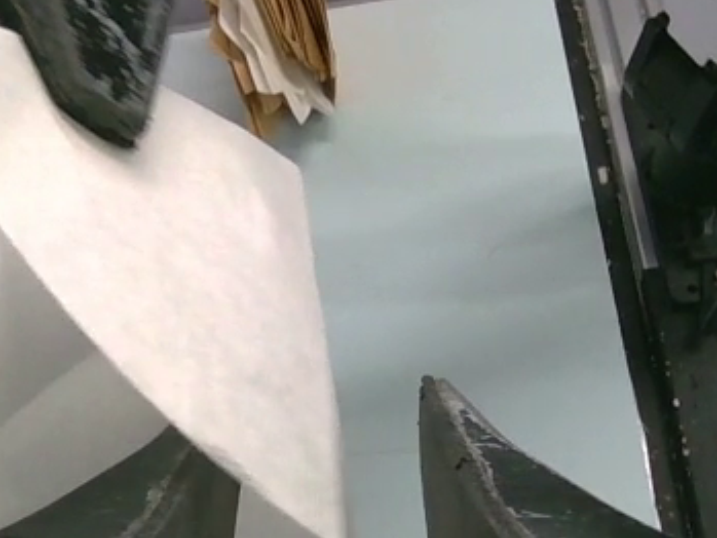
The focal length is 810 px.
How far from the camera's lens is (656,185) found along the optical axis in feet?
1.86

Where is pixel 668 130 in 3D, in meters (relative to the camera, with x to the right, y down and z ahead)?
(0.188, -0.084, 0.494)

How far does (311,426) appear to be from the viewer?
4.57 inches

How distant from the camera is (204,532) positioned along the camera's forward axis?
0.10 meters

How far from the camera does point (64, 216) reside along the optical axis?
101mm

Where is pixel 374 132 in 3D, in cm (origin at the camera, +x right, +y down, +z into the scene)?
(1.3, -11.2, 67.0)

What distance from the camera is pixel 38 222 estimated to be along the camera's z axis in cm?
9.7

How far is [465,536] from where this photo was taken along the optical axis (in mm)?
94

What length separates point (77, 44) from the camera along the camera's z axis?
4.14 inches

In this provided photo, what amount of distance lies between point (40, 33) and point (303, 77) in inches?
21.48

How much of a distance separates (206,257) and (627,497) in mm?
436

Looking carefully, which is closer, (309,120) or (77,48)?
(77,48)

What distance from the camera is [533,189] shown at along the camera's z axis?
61.5 cm

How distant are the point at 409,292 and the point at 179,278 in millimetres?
478

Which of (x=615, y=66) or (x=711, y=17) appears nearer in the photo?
(x=711, y=17)

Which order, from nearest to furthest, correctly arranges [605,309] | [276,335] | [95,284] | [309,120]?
[95,284] → [276,335] → [605,309] → [309,120]

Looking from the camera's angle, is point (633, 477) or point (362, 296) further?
point (362, 296)

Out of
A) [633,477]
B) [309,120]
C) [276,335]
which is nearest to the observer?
[276,335]

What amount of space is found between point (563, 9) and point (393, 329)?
342 millimetres

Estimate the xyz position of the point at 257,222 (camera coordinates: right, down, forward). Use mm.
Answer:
(-17, -8, 135)

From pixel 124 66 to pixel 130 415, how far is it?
0.05m

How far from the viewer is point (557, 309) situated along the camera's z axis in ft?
1.84

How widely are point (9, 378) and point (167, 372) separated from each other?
0.98 inches
